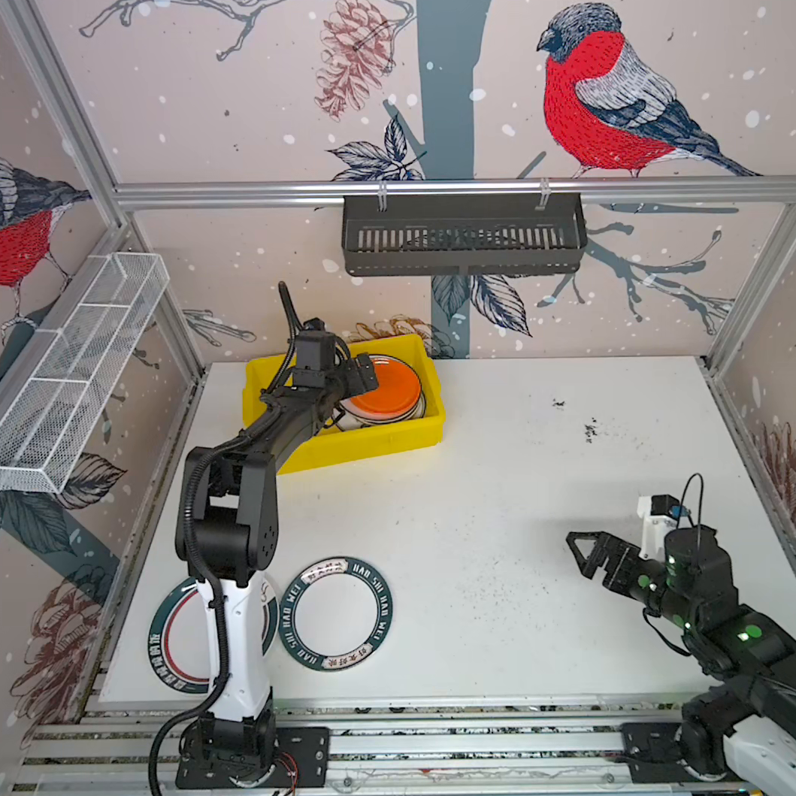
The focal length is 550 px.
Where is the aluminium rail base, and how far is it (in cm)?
(394, 769), 73.5 cm
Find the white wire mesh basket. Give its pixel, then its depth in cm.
(44, 426), 73.3 cm
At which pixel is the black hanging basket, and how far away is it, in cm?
(382, 237), 96.9 cm
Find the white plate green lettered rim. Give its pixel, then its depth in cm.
(334, 613), 87.0 cm
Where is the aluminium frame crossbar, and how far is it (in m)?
(376, 189), 0.940 m
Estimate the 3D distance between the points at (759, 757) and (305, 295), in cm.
104.5
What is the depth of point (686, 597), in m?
0.620
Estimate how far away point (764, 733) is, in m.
0.616
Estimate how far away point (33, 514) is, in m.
0.789
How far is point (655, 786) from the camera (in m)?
0.722
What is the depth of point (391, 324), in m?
1.234
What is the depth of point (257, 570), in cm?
58.4
